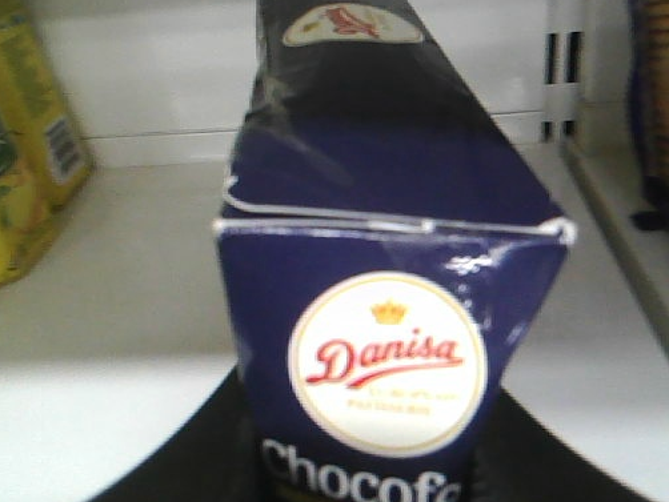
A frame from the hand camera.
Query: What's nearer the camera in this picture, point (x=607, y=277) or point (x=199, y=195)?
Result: point (x=607, y=277)
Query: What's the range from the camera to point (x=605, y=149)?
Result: 34.7 centimeters
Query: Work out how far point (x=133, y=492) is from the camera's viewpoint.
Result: 7.1 centimeters
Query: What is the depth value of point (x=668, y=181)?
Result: 27.3 centimeters
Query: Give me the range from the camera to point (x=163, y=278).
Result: 29.9 centimeters
